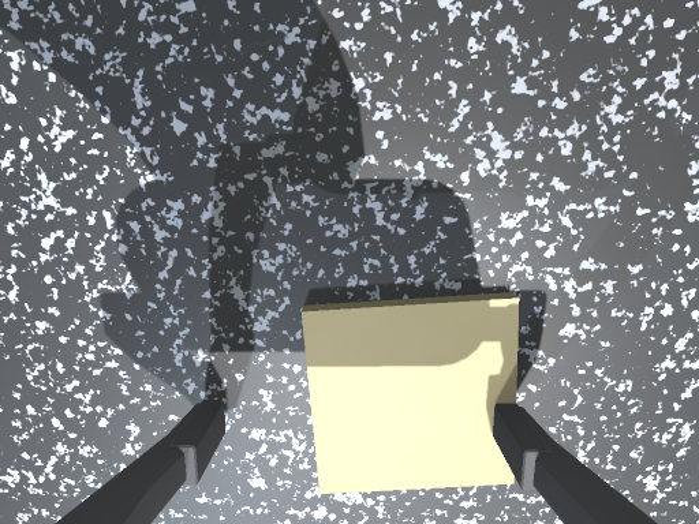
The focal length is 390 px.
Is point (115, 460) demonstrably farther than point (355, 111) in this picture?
Yes

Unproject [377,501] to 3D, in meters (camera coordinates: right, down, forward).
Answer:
(0.011, 0.096, 0.158)

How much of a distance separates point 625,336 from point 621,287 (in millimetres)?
19

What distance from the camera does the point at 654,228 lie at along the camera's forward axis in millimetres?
133

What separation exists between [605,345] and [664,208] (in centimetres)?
5.1

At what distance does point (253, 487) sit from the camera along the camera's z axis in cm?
15.7

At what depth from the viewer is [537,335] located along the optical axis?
0.465ft

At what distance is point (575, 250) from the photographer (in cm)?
13.5

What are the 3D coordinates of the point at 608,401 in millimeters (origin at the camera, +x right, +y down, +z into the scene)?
(97, 52, 147)

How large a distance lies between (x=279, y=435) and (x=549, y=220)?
12.6cm

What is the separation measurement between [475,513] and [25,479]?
181mm

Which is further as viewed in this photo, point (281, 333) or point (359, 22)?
point (281, 333)

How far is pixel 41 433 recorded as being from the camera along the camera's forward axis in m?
0.152

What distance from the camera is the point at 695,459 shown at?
153 mm

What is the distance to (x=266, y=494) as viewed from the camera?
6.21 inches

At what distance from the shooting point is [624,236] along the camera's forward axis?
0.134 meters
